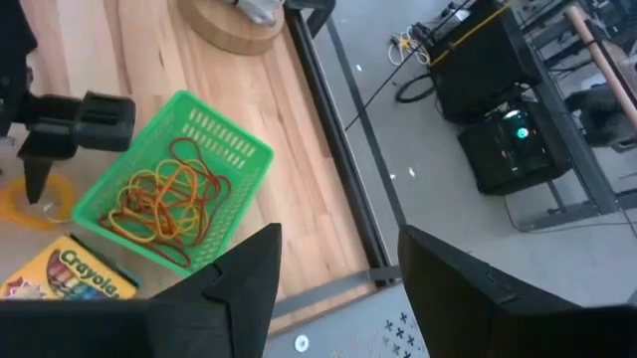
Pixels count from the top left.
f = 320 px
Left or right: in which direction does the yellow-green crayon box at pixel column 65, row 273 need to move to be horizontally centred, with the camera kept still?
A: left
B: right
B
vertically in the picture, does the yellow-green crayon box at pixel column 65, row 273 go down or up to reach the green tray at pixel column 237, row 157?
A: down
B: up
B
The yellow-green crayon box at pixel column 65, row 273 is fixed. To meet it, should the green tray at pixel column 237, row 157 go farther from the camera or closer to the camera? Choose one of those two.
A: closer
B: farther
A
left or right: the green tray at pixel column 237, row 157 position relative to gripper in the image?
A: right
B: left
B
